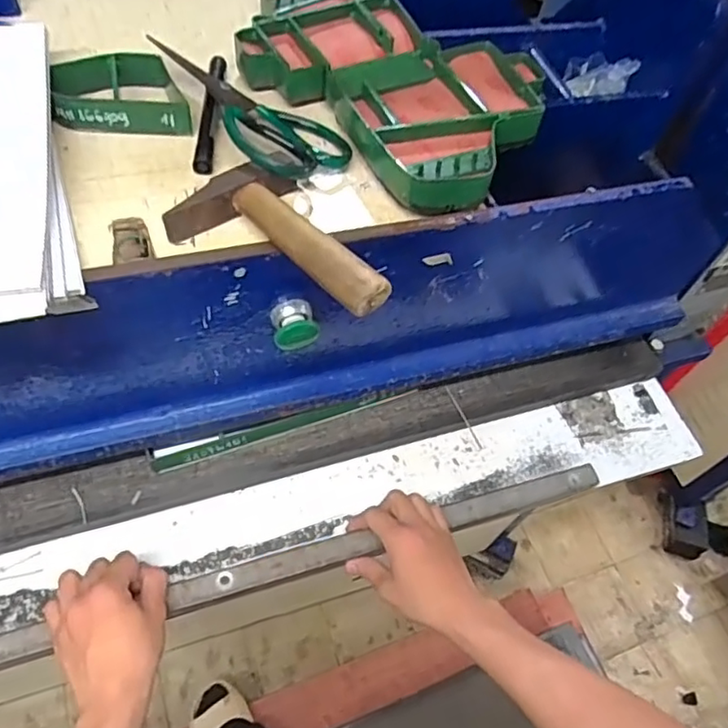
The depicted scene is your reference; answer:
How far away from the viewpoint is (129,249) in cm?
46.3

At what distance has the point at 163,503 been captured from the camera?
1.978ft

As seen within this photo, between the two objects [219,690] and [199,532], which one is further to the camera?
[219,690]

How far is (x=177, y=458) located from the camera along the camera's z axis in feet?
2.022

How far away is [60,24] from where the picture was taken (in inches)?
22.84

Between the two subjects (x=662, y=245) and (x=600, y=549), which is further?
(x=600, y=549)

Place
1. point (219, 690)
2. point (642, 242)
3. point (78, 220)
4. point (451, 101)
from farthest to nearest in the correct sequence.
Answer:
point (219, 690) > point (642, 242) > point (451, 101) > point (78, 220)

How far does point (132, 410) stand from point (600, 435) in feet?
1.727

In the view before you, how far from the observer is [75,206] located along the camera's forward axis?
461 mm

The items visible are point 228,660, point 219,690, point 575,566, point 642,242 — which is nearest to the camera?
point 642,242

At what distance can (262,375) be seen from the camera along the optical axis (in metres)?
0.581

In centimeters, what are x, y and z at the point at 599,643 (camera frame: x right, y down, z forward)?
(61.3, 72.8, 160.7)

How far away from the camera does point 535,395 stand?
721 mm

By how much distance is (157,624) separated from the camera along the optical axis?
512 millimetres

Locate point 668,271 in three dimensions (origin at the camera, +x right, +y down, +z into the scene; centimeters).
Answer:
(33.9, -10.3, 68.7)

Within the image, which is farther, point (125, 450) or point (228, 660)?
point (228, 660)

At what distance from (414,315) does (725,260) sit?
1.275 feet

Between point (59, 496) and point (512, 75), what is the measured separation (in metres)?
0.572

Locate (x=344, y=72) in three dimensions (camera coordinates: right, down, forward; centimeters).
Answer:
(-1.7, -26.1, 55.2)

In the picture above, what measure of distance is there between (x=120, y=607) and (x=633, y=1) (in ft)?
2.587

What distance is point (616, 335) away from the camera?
72.7cm

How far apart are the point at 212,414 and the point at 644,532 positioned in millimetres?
1578

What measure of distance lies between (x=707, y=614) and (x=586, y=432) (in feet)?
4.255
